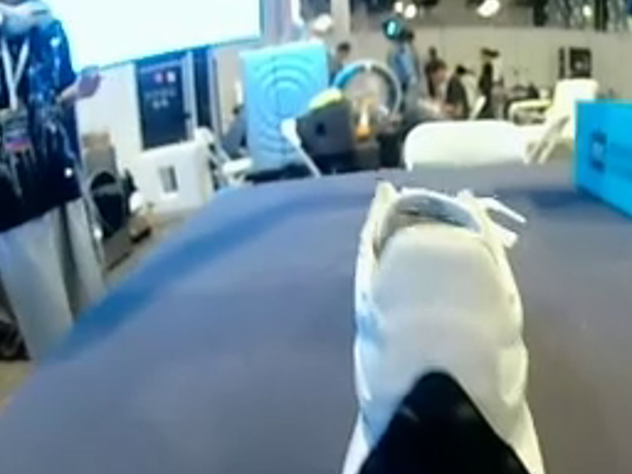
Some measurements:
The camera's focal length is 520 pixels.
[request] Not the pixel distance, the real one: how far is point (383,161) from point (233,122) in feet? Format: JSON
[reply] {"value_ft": 6.7}
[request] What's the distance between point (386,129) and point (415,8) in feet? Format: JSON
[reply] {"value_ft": 13.5}
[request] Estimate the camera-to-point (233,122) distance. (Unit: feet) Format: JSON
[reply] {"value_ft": 15.4}
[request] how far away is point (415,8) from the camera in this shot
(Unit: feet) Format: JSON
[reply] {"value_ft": 21.1}
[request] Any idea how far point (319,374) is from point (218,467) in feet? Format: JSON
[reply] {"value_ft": 0.3}
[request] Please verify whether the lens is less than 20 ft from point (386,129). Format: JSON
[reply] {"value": true}
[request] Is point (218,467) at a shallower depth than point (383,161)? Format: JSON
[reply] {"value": true}
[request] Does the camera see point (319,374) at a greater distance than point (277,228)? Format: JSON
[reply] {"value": false}
